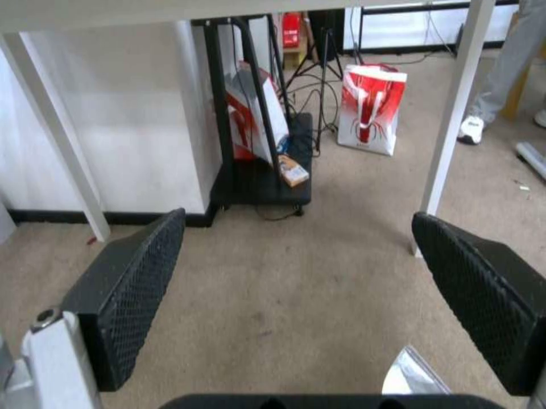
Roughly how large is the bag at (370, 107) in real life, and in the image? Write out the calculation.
True span ≈ 26.8 cm
Opposite edges: (342, 102), (398, 112)
Span in pixels = √((398 − 342)² + (112 − 102)²) = 57 px
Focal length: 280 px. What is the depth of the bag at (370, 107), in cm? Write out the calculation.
Distance = focal length × true span ÷ span in pixels = 280 × 26.8 ÷ 57 = 131.6 cm
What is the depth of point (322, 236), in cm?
106.2
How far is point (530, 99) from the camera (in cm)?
177.7
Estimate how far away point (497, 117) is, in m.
1.636
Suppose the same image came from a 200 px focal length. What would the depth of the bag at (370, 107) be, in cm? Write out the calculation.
Distance = focal length × true span ÷ span in pixels = 200 × 26.8 ÷ 57 = 94.0 cm
